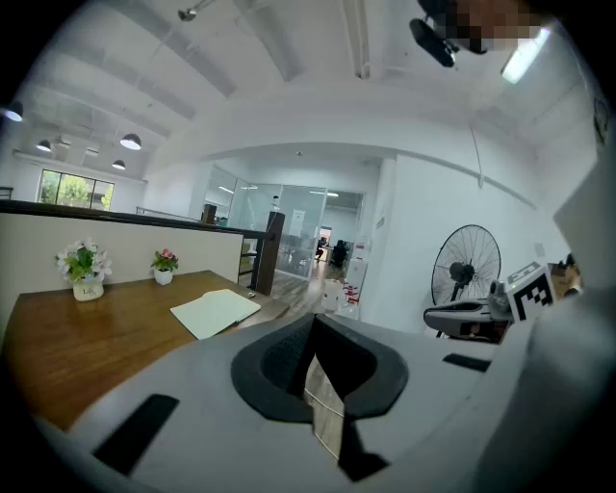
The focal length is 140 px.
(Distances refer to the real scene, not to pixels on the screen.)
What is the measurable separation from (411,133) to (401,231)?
3.602 ft

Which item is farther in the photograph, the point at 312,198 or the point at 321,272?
the point at 321,272

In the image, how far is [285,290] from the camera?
260.8 centimetres

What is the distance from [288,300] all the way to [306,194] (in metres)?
2.584

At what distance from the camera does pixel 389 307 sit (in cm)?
122.7

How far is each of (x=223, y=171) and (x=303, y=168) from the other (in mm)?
2093

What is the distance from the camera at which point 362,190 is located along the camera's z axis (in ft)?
10.341

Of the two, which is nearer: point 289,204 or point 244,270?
point 244,270

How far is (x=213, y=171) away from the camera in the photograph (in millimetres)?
2979

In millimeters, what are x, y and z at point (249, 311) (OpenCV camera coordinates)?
(-237, 265, 497)

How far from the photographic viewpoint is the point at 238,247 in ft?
3.447

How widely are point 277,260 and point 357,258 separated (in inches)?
85.33

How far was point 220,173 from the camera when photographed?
10.461ft

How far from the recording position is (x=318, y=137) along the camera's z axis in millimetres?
1462

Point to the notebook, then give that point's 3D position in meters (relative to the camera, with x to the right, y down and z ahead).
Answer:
[215, 312], at (-0.344, 0.250, 0.428)

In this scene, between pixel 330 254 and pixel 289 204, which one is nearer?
pixel 289 204

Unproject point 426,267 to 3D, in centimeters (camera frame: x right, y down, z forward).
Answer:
(106.1, 23.2, 112.4)

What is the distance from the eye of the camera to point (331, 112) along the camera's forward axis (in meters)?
1.408
